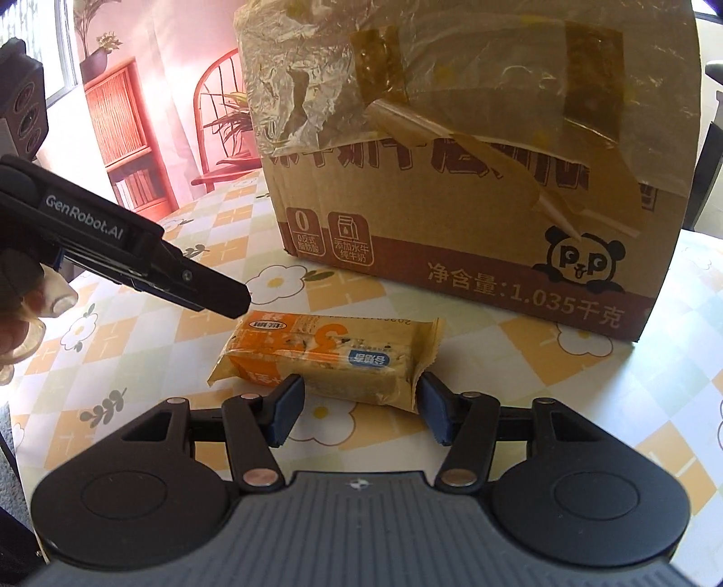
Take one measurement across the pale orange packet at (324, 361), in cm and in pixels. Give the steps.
Physical size ≈ 3.7 cm
Edges: (320, 394), (330, 316)
Apparent size = √((330 - 320)² + (394 - 316)²) = 79 px
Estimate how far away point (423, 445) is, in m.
0.14
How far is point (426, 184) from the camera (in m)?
0.18
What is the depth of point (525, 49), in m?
0.11
